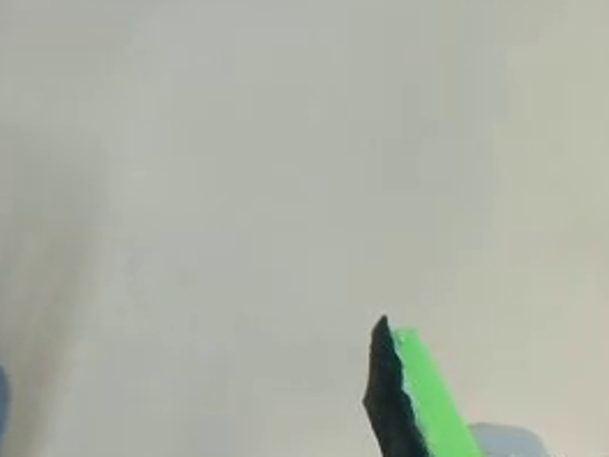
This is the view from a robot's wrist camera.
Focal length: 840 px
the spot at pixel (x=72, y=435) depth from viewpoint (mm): 334
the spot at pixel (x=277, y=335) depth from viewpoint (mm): 340
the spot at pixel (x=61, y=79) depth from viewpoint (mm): 300
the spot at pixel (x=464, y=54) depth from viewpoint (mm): 329
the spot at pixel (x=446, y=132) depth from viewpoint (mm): 335
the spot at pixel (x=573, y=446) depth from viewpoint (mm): 386
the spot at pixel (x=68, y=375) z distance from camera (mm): 327
